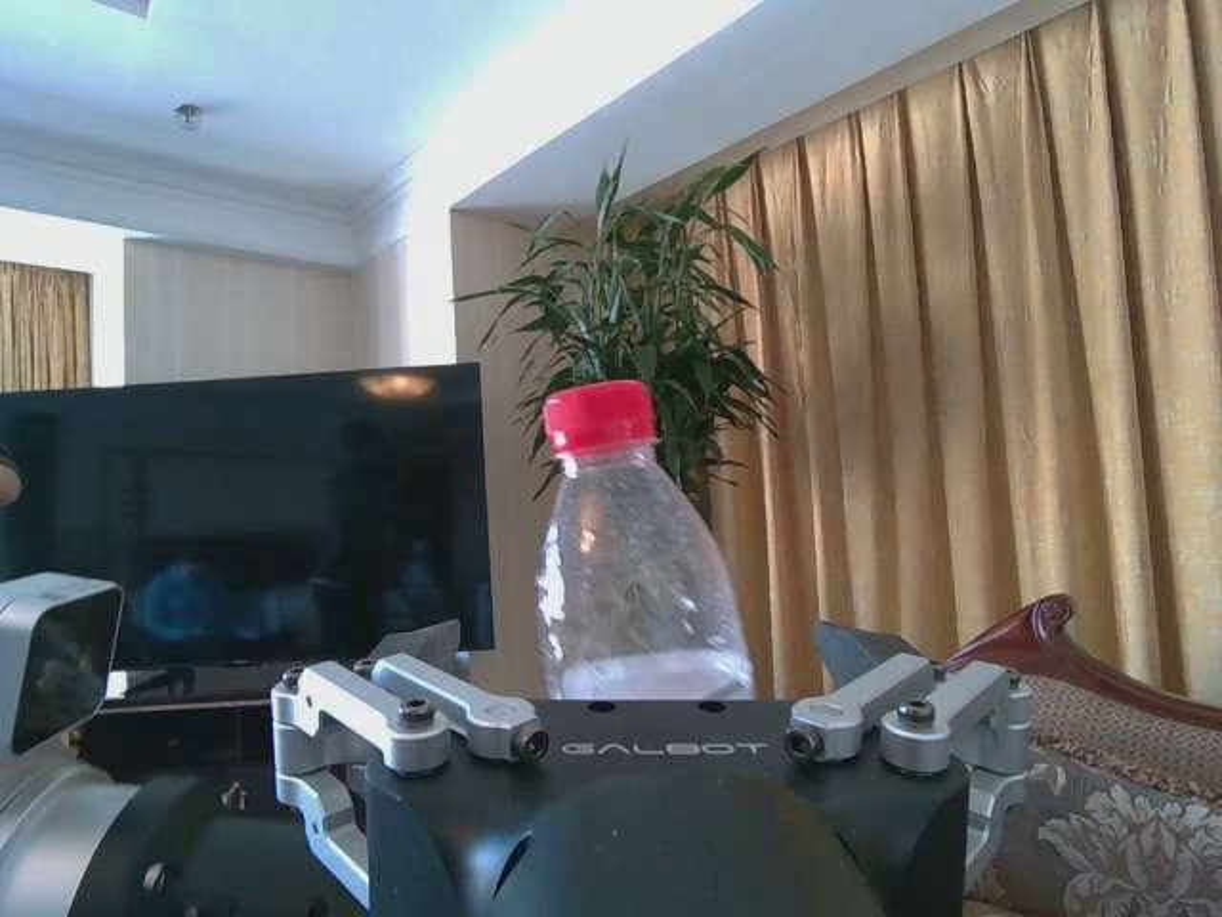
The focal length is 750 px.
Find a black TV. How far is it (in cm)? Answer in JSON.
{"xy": [277, 516], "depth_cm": 237.8}
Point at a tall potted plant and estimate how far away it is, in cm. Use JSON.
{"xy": [631, 304], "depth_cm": 207.7}
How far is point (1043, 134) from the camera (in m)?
2.00
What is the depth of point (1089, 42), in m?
1.92
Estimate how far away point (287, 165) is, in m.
2.83
